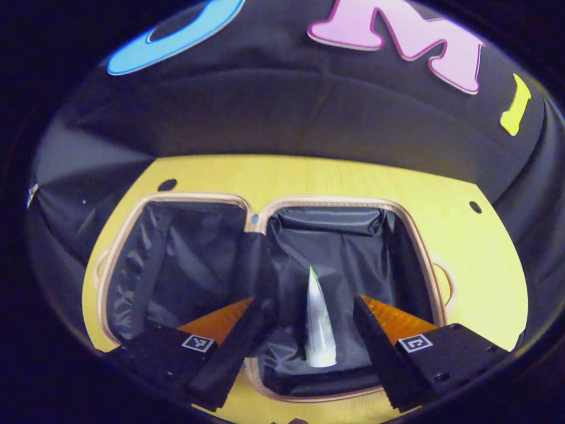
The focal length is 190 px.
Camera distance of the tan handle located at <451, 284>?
8.7 inches
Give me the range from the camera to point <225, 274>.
8.5 inches
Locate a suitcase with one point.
<261, 219>
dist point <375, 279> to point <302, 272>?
4.3 inches
